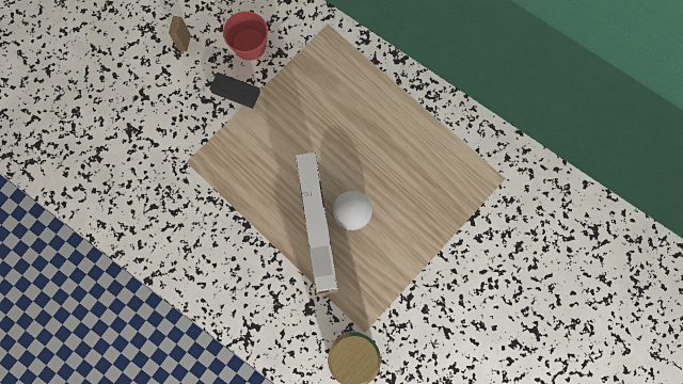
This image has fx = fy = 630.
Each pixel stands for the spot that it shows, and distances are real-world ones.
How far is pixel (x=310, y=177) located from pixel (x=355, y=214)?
4 inches
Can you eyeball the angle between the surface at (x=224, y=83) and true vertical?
90°
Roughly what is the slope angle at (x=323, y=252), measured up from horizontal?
0°
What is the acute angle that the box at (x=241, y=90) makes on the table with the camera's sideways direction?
21°
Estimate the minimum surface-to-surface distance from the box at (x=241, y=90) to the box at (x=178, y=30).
3 inches
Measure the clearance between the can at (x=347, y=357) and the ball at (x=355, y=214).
6 inches
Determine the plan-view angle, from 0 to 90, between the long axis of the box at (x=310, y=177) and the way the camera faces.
8°
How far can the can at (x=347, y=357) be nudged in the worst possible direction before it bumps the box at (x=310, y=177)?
2 inches
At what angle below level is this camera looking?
78°
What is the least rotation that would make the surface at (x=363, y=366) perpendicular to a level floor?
90°
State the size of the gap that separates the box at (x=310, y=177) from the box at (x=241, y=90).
5 inches
